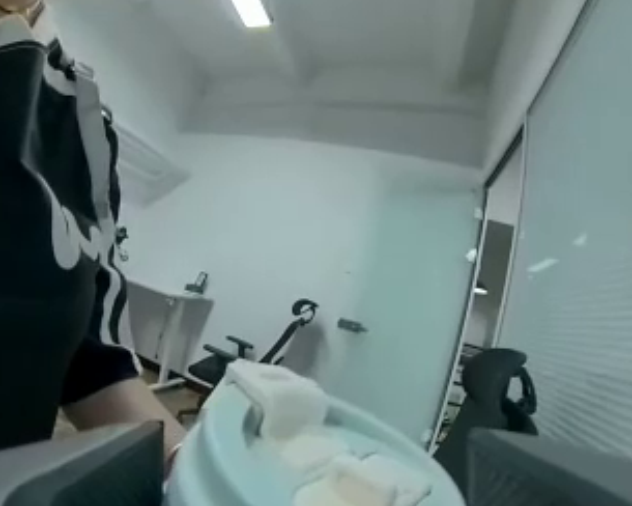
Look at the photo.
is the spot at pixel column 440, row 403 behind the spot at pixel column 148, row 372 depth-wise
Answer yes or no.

No

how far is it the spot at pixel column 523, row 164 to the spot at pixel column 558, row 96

0.42 metres

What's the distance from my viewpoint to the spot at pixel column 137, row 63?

2.50 metres

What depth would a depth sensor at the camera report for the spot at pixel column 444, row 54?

2.29 metres

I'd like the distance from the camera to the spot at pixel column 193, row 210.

2.96 metres

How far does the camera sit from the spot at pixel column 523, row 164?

1.41 metres

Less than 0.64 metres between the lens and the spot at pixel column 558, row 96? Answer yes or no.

No

